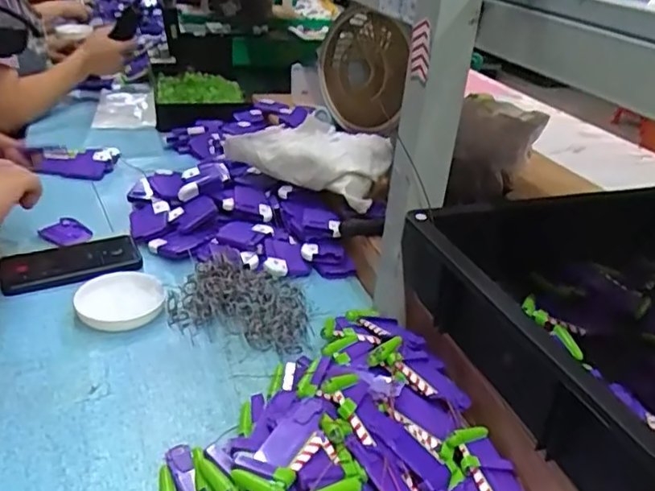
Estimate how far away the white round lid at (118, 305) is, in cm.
65.4
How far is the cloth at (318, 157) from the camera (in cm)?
80.5
